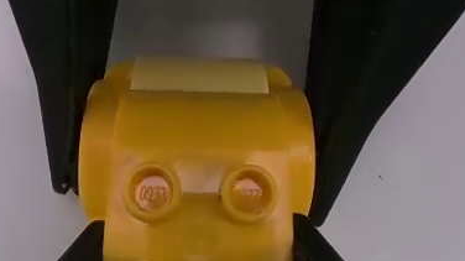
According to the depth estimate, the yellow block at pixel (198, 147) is 8 centimeters from the camera.
